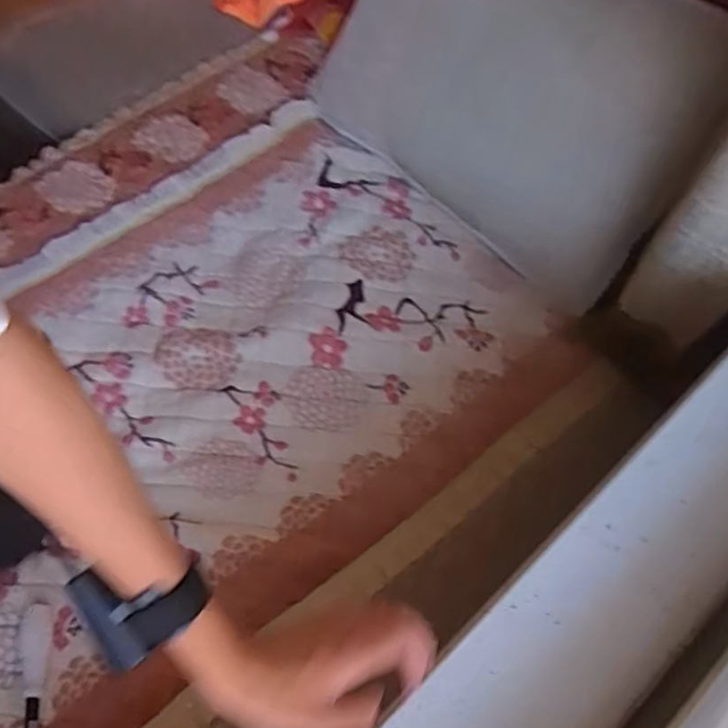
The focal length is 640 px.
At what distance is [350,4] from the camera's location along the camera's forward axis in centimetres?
115.8

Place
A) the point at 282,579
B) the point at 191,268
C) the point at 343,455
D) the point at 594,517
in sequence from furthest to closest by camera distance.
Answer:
the point at 191,268, the point at 343,455, the point at 282,579, the point at 594,517

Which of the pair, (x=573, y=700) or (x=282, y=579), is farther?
(x=282, y=579)

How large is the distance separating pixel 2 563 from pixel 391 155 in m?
0.831

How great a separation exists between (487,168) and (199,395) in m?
0.548

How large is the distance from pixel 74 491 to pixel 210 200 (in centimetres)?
78.4

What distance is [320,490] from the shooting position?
81.4 cm

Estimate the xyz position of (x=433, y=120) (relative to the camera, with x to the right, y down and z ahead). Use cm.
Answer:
(10.2, -35.0, 105.7)

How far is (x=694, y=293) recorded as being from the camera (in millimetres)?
794

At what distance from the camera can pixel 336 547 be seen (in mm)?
774

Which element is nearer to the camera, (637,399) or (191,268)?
(637,399)

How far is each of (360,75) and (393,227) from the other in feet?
0.778

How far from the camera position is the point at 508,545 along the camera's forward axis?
0.780 metres

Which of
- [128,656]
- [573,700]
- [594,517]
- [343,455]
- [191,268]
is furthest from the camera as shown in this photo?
[191,268]

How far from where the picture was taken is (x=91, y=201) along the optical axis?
998 millimetres

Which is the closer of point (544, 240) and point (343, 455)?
point (343, 455)

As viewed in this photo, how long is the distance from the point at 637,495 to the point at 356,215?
2.191 feet

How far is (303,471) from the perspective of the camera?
0.829 metres

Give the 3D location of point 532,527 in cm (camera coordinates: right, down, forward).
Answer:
(21.4, 21.3, 79.3)

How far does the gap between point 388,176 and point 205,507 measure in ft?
2.049

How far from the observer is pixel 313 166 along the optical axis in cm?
109.7

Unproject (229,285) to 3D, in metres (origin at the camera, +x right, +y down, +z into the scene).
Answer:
(-0.199, -0.106, 0.971)

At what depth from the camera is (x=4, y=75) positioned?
1.187 m
